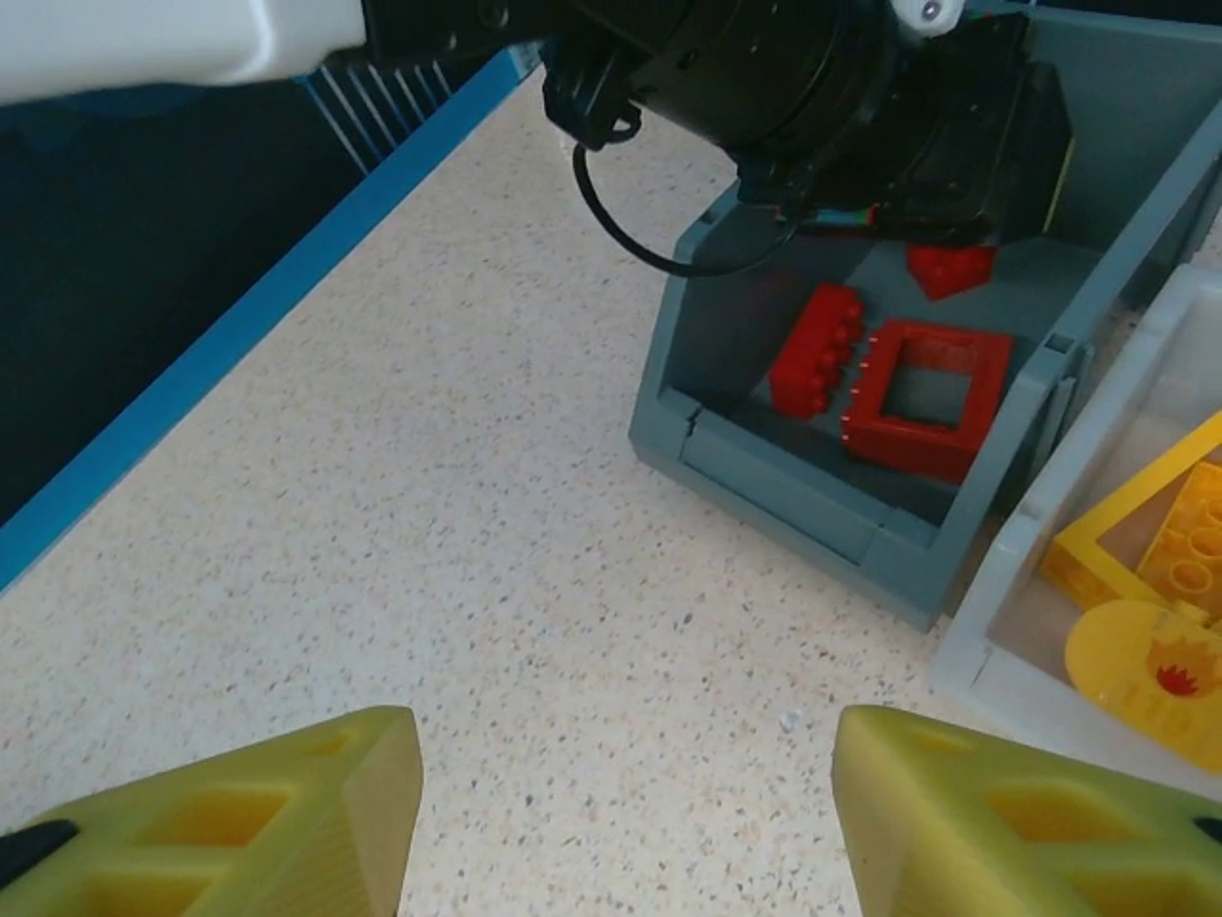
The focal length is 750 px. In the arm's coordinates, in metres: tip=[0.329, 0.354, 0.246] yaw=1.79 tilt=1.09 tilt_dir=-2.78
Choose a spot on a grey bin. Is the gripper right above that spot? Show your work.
Grey bin: at (821, 507)
Going straight down, the gripper lands at: (785, 902)
Error right in the image ≈ 0.036 m
Error up in the image ≈ 0.129 m
Image right, in the arm's axes = (cos(yaw), sin(yaw)) = (cos(1.79), sin(1.79)) = (-0.217, 0.976)
Image up, in the arm's axes = (-sin(yaw), cos(yaw)) = (-0.976, -0.217)
Move = error right × image right + error up × image up = 0.036 × (-0.217, 0.976) + 0.129 × (-0.976, -0.217) = (-0.134, 0.007) m
New position = tip + move = (0.329, 0.354) + (-0.134, 0.007) = (0.195, 0.361) m
Length of the move = √((-0.134)² + 0.007²) = 0.134 m
Lined up (within 0.02 m)? 0.134 ≥ 0.02, so no
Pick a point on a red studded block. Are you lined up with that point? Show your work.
Red studded block: at (818, 350)
Going straight down, the gripper lands at: (785, 902)
Error right in the image ≈ 0.050 m
Error up in the image ≈ 0.228 m
Image right, in the arm's axes = (cos(yaw), sin(yaw)) = (cos(1.79), sin(1.79)) = (-0.217, 0.976)
Image up, in the arm's axes = (-sin(yaw), cos(yaw)) = (-0.976, -0.217)
Move = error right × image right + error up × image up = 0.050 × (-0.217, 0.976) + 0.228 × (-0.976, -0.217) = (-0.233, -0.001) m
New position = tip + move = (0.329, 0.354) + (-0.233, -0.001) = (0.096, 0.353) m
Length of the move = √((-0.233)² + (-0.001)²) = 0.233 m
Lined up (within 0.02 m)? 0.233 ≥ 0.02, so no
